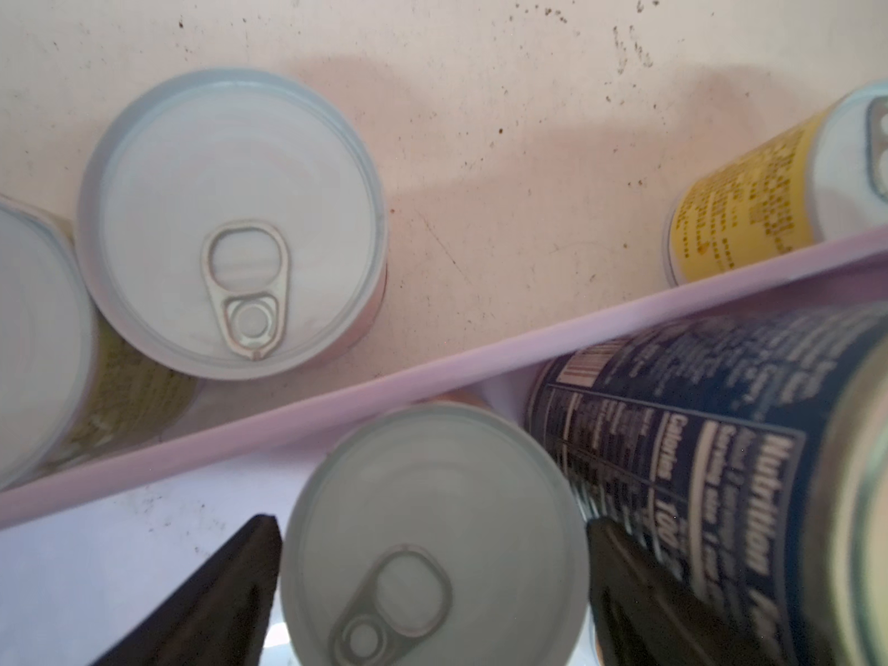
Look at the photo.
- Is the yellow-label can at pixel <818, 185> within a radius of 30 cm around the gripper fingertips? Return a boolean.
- true
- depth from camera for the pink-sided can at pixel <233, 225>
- 9.5 cm
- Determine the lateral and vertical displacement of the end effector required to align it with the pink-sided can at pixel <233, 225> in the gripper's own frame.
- 5.0 cm left, 6.7 cm up
